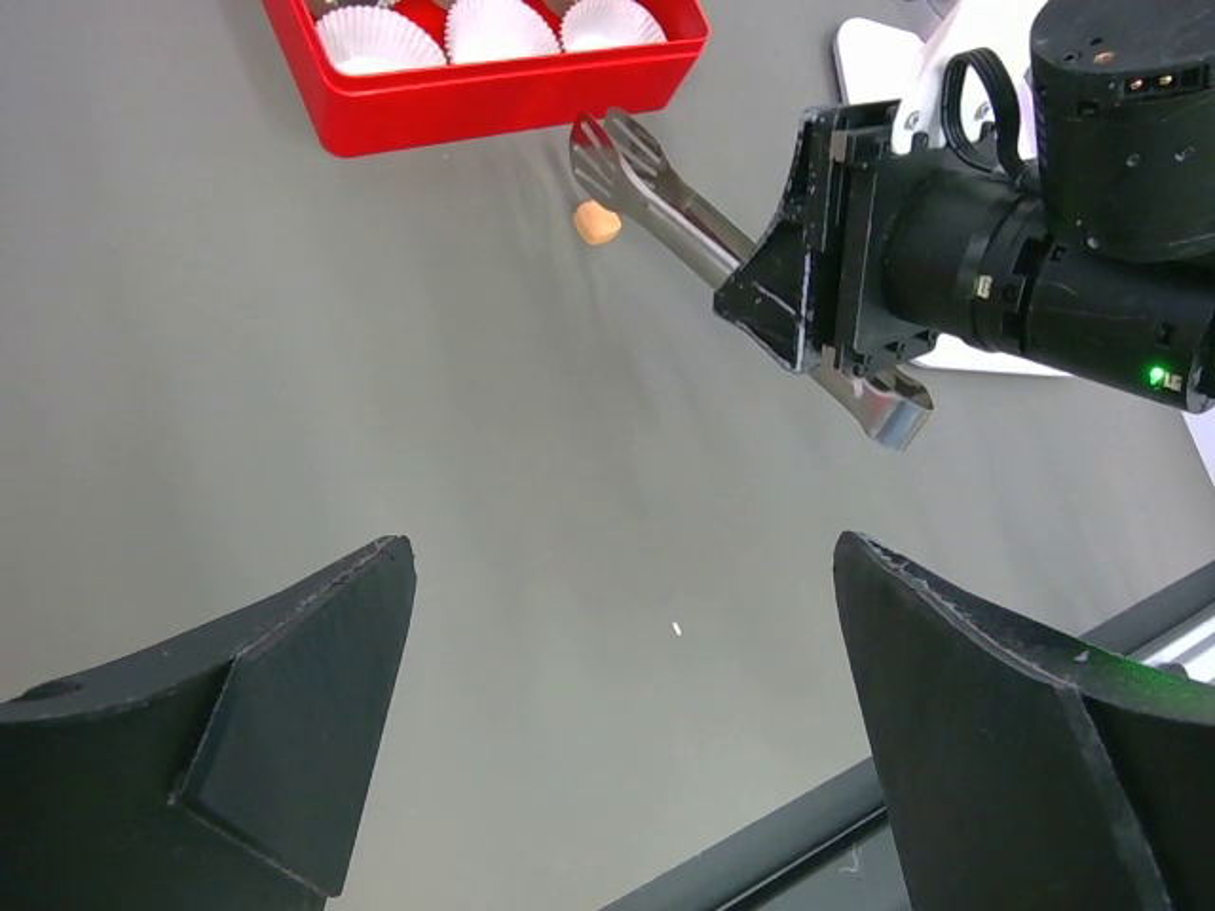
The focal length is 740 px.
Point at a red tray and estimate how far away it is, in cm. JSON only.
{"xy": [365, 114], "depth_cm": 39.9}
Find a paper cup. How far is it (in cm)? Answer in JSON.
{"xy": [369, 38], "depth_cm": 43.2}
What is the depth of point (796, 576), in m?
0.473
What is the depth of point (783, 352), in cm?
31.4
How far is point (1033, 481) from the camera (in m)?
0.575
